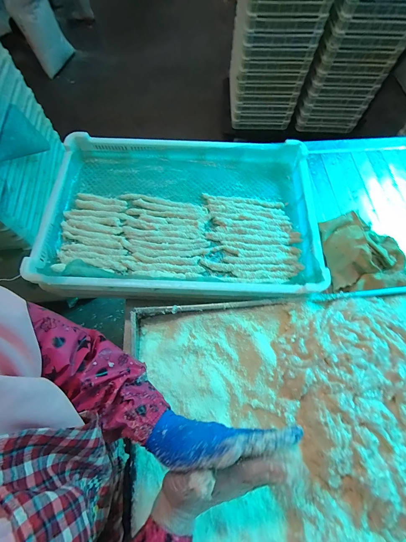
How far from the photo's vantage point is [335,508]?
364 millimetres

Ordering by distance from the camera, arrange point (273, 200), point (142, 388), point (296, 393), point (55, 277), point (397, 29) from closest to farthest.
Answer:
point (142, 388) < point (296, 393) < point (55, 277) < point (273, 200) < point (397, 29)

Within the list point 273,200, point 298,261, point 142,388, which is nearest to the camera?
point 142,388

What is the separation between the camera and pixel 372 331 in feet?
1.468

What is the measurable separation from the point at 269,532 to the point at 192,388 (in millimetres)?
228

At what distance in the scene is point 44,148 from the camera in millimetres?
916

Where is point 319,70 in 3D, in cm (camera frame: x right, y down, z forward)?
(66.0, -114.0, 139.6)

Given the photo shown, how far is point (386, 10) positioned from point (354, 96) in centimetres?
39.7

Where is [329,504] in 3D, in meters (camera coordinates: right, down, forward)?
(0.188, 0.349, 0.367)

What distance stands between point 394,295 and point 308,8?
1.442 m

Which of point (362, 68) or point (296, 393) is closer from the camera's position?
point (296, 393)

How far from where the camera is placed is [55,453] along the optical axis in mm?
228

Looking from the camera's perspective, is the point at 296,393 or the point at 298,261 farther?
the point at 298,261

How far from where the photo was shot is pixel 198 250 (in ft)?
1.765

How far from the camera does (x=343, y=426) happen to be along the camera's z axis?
387mm

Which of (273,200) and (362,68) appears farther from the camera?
(362,68)

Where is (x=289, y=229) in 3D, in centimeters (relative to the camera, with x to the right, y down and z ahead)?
(19.6, -9.3, 55.6)

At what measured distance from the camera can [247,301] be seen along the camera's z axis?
49.5 cm

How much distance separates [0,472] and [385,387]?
1.659 ft

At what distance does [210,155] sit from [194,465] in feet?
2.063

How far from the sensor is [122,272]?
51.8 centimetres

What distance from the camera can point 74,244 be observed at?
54.1 cm

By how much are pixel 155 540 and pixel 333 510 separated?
272 millimetres
